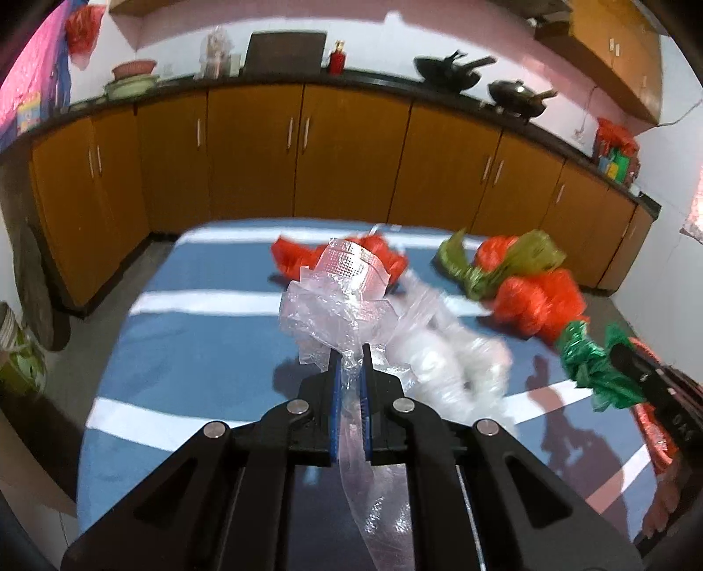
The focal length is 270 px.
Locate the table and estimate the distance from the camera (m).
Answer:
(185, 308), 0.227 m

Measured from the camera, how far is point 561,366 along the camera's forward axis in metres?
0.225

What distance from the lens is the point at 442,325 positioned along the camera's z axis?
0.695 ft

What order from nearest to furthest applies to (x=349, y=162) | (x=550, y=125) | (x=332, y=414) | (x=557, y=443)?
(x=332, y=414) < (x=557, y=443) < (x=349, y=162) < (x=550, y=125)

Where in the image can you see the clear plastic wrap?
[338, 294]

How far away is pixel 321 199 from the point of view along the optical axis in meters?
1.011

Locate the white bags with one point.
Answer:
[444, 352]

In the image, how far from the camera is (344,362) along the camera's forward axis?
105 millimetres

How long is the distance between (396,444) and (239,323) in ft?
0.649

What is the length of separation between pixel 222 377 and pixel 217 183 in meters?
1.008

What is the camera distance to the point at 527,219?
103.5 cm

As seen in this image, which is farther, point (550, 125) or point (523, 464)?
point (550, 125)

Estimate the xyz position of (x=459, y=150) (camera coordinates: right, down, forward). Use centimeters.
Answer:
(41.0, -51.0, 87.5)

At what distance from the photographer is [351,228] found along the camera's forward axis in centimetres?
39.0

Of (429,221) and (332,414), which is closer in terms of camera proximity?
(332,414)

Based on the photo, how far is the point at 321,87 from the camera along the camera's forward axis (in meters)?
0.742

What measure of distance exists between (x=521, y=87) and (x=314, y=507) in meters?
1.524

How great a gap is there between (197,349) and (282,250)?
118mm

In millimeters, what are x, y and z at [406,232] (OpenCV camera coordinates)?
(85, -82, 404)

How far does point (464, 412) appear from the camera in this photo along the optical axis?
0.145 metres
